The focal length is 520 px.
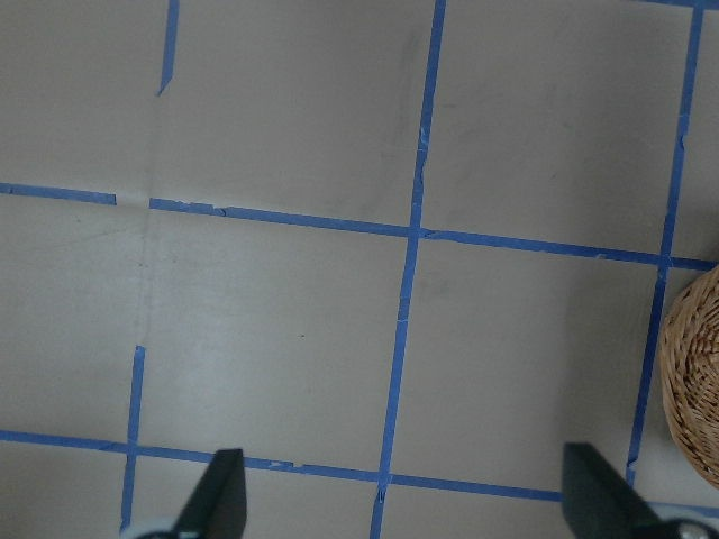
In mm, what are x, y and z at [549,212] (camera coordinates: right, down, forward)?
(176, -53, 490)

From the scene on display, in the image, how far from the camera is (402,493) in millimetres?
510

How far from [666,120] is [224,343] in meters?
0.47

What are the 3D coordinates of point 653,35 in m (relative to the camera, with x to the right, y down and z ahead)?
(0.268, -0.216, 0.478)

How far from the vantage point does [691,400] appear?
487 mm

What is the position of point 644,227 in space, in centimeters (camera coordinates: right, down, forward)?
(26.5, -4.0, 49.0)

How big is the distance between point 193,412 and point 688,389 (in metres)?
0.47

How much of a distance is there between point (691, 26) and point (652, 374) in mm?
327

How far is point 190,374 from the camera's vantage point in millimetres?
502

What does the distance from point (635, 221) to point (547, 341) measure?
0.457ft

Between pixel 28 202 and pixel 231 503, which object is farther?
pixel 28 202

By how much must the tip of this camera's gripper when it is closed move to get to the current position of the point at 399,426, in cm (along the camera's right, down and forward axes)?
(2.4, 9.4, 34.5)

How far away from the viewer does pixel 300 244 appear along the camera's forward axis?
0.49 m

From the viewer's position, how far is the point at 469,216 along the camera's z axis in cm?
49.0

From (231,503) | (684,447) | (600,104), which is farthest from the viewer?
(600,104)

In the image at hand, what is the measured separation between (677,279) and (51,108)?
0.61 m

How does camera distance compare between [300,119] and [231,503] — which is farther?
[300,119]

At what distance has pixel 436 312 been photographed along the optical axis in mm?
497

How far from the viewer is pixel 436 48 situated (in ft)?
1.57

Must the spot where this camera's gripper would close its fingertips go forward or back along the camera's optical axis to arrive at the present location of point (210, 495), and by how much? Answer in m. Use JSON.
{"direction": "back", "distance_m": 0.041}

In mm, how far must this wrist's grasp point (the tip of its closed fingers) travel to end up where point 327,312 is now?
341

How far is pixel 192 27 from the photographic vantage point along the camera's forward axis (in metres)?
0.48

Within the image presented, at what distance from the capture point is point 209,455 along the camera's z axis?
1.667ft

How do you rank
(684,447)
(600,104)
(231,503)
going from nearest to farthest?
(231,503), (684,447), (600,104)

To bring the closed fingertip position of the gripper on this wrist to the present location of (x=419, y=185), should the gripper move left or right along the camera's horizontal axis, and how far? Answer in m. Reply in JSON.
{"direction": "right", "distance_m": 0.042}

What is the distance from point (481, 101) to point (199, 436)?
0.42 meters
